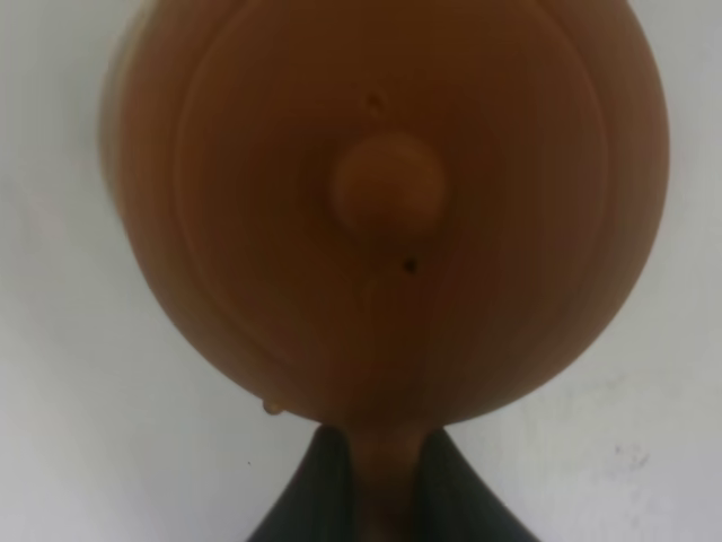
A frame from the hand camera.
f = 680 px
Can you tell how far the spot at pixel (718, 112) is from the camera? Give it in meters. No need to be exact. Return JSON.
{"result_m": 0.17}
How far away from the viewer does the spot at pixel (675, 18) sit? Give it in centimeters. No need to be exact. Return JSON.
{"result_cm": 17}
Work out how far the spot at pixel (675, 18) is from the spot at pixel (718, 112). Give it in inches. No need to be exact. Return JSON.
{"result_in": 1}
